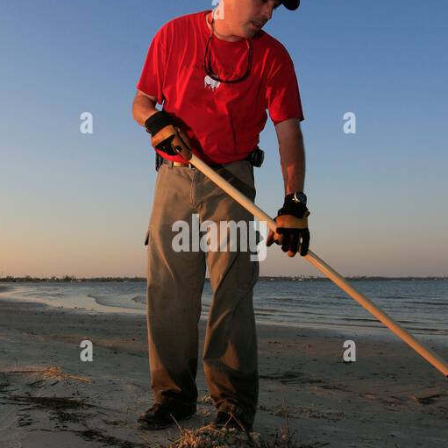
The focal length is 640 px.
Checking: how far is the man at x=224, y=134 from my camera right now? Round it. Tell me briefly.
The z-distance from the camera to the man at x=224, y=134 is 246 centimeters.
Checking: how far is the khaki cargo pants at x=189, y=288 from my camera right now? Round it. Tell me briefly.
The z-distance from the camera to the khaki cargo pants at x=189, y=288 is 247 centimeters.
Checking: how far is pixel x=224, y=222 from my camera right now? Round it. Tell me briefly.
The z-distance from the camera to pixel x=224, y=222 is 243 centimeters.
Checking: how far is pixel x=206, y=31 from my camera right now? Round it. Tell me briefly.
The z-distance from the camera to pixel x=206, y=31 is 247 centimeters.
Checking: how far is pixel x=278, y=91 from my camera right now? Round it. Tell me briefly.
The z-distance from the camera to pixel x=278, y=91 is 245 centimeters.
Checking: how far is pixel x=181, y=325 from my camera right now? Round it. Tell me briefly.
The z-distance from the camera to pixel x=181, y=325 is 247 centimeters.
